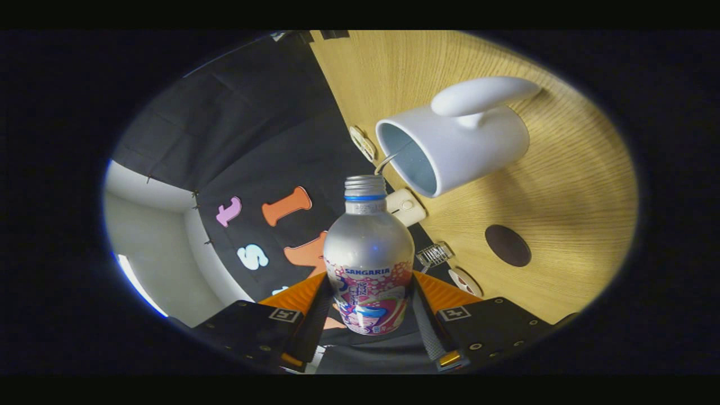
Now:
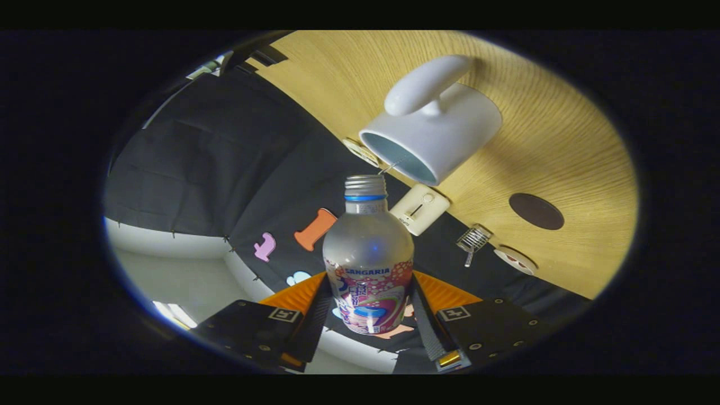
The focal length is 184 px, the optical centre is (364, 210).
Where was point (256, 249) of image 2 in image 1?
[220, 212]
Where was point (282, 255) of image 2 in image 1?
[242, 224]
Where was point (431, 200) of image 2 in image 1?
[410, 208]
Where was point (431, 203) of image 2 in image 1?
[408, 210]
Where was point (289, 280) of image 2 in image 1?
[240, 251]
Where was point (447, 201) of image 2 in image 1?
[424, 213]
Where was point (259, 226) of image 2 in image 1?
[232, 189]
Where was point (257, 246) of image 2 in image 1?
[222, 209]
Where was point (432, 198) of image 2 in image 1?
[411, 206]
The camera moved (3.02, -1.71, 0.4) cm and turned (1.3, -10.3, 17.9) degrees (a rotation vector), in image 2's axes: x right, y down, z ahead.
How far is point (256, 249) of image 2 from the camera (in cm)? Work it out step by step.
Same point in image 1: (220, 212)
Lens distortion: too large to triangulate
Estimated depth: about 105.3 cm
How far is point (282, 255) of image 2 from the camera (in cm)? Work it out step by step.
Same point in image 1: (242, 224)
Lens distortion: too large to triangulate
Estimated depth: about 100.7 cm
